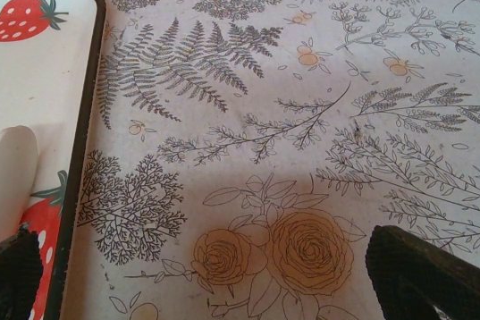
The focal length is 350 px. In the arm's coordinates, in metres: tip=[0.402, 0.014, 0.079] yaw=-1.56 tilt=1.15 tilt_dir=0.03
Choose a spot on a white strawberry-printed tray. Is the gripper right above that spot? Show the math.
White strawberry-printed tray: at (4, 59)
Where the gripper would land: (213, 305)
Offset right in the image ≈ -0.145 m
Offset up in the image ≈ 0.163 m
Image right, in the arm's axes = (cos(yaw), sin(yaw)) = (cos(-1.56), sin(-1.56)) = (0.011, -1.000)
Image up, in the arm's axes = (-sin(yaw), cos(yaw)) = (1.000, 0.011)
Move = offset right × image right + offset up × image up = -0.145 × (0.011, -1.000) + 0.163 × (1.000, 0.011) = (0.161, 0.147) m
Target = tip + move = (0.402, 0.014) + (0.161, 0.147) = (0.563, 0.161) m
Distance to move = √(0.161² + 0.147²) = 0.218 m
Lined up (within 0.02 m)? 0.218 ≥ 0.02, so no
